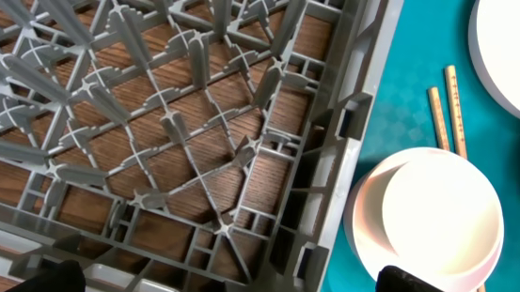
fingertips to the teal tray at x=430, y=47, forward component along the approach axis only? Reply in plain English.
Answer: The remaining forward travel before the fingers are even with the teal tray at x=430, y=47 is 24.4 cm.
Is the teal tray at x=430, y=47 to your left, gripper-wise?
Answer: No.
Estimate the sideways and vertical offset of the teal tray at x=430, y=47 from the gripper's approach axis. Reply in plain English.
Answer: The alignment correction needed for the teal tray at x=430, y=47 in the gripper frame is 19.2 cm right and 5.0 cm up.
